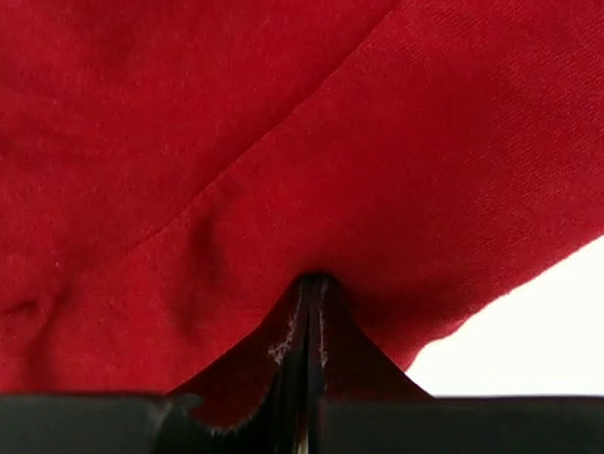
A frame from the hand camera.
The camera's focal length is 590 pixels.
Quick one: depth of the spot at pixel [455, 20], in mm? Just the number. 110
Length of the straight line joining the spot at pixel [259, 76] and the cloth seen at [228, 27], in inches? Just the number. 0.5
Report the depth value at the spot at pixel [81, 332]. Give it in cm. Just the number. 16.6
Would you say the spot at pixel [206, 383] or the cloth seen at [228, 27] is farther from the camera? cloth seen at [228, 27]
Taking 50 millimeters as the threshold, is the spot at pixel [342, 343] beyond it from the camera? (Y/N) Y
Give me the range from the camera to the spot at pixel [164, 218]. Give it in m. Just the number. 0.146
